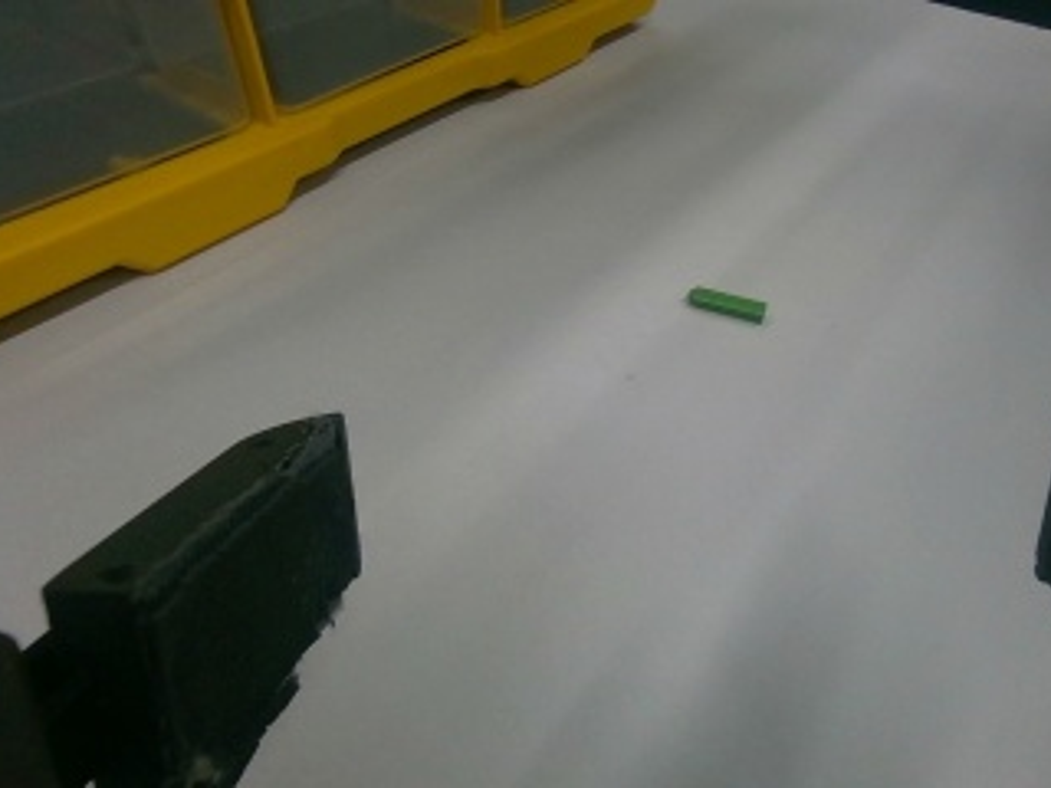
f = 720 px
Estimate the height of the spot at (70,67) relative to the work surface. Its height is 0.056 m.
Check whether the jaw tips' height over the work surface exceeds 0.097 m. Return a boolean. False.
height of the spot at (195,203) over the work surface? Its height is 0.017 m.
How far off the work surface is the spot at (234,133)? It's 0.025 m up.
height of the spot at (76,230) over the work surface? It's 0.024 m up.
